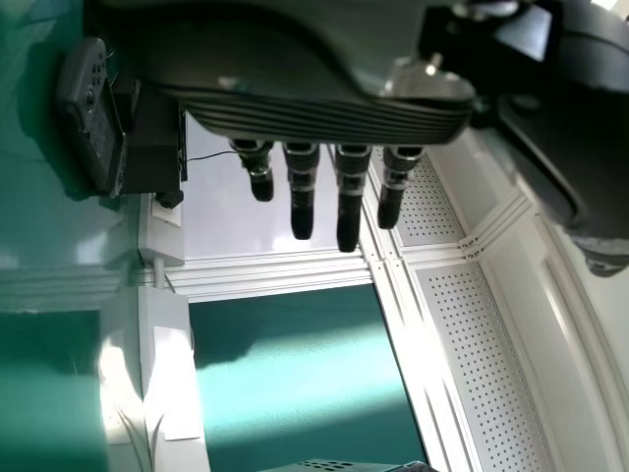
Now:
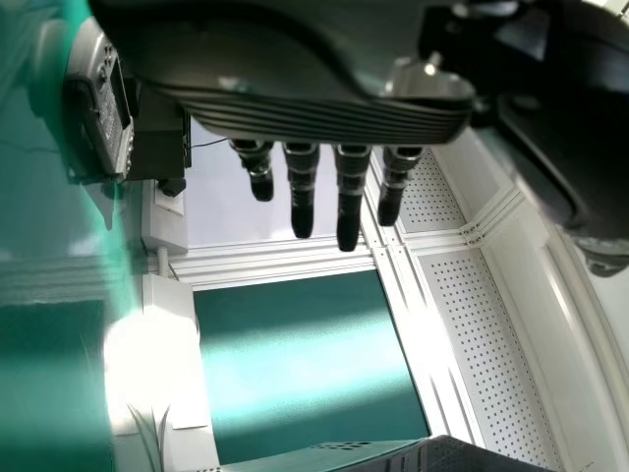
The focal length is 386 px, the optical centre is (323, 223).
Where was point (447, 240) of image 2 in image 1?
[445, 254]
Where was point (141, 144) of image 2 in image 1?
[134, 158]
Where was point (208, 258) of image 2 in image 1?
[205, 269]
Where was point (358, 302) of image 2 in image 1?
[354, 316]
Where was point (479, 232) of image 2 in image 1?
[477, 246]
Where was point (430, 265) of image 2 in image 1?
[428, 280]
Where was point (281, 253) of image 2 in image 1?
[278, 265]
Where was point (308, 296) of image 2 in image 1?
[303, 309]
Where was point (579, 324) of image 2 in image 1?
[576, 340]
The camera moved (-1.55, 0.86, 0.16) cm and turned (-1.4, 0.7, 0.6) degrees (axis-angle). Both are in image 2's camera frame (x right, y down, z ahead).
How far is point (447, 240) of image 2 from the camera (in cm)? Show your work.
Same point in image 1: (445, 254)
Lens distortion: small
Corrected for the turn = (445, 254) rotated by (1.4, -0.7, -0.6) degrees = (440, 243)
Parallax in x = 440 - 447 = -7 px, too small to triangulate
Depth by eye ≈ 87.9 cm
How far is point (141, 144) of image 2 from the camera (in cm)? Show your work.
Same point in image 1: (134, 158)
Lens distortion: too large to triangulate
Depth by eye ≈ 43.9 cm
